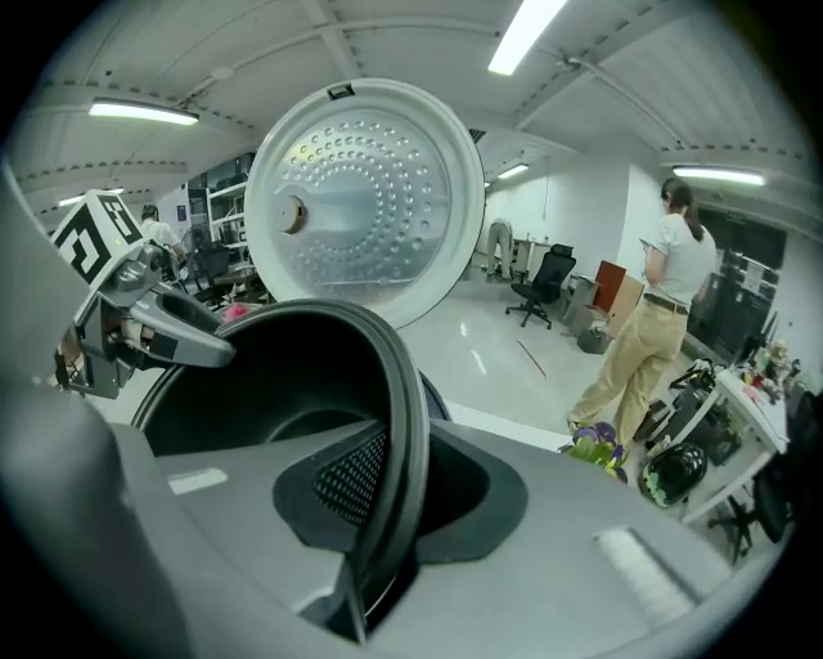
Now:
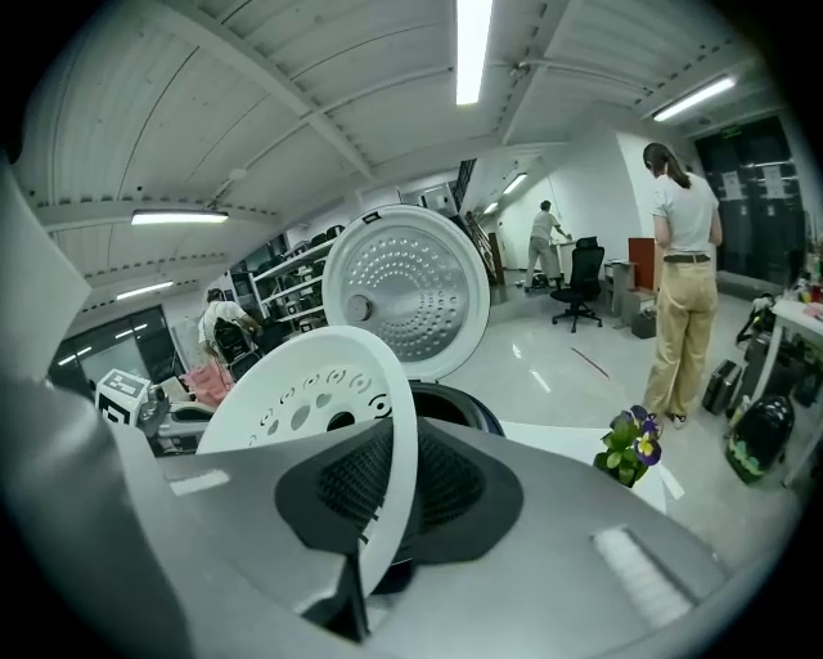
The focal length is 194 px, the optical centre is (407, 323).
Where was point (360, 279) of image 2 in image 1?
[299, 173]
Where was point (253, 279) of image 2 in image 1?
[209, 196]
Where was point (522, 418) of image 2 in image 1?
[459, 398]
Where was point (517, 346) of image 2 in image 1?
[465, 325]
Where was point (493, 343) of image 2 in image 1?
[444, 314]
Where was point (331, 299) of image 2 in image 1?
[254, 201]
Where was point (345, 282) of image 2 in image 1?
[277, 175]
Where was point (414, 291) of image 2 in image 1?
[371, 207]
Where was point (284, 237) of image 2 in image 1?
[255, 155]
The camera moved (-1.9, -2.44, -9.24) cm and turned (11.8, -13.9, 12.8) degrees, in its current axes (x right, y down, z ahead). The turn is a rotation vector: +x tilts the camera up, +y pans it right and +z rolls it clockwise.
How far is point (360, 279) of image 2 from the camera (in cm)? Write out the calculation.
In image 1: (299, 173)
Lens distortion: too large to triangulate
Depth ~ 30.2 cm
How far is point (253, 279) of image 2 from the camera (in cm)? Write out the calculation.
In image 1: (209, 196)
Lens distortion: too large to triangulate
Depth ~ 287.2 cm
